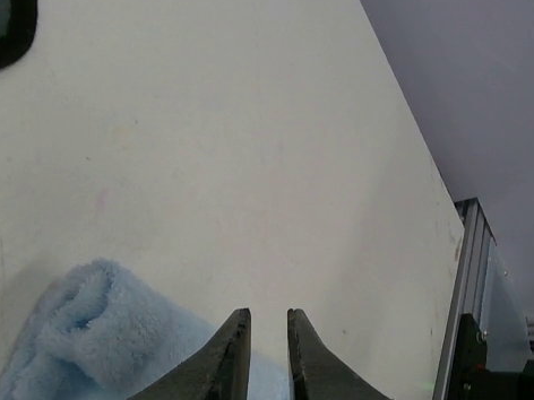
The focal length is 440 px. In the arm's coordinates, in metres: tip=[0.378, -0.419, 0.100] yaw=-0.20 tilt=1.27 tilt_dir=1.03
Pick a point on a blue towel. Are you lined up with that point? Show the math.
Blue towel: at (102, 336)
Where the gripper would land if it went straight down: (168, 324)
Offset right in the picture ≈ -0.026 m
Offset up in the picture ≈ -0.005 m
Picture right, in the arm's axes = (cos(yaw), sin(yaw)) = (cos(-0.20), sin(-0.20)) = (0.980, -0.199)
Picture up, in the arm's axes = (-sin(yaw), cos(yaw)) = (0.199, 0.980)
Move = offset right × picture right + offset up × picture up = -0.026 × (0.980, -0.199) + (-0.005) × (0.199, 0.980) = (-0.026, 0.000) m
New position = tip + move = (0.378, -0.419) + (-0.026, 0.000) = (0.352, -0.419) m
Distance to move = √((-0.026)² + 0.000²) = 0.026 m
Lined up (within 0.02 m)? 0.026 ≥ 0.02, so no
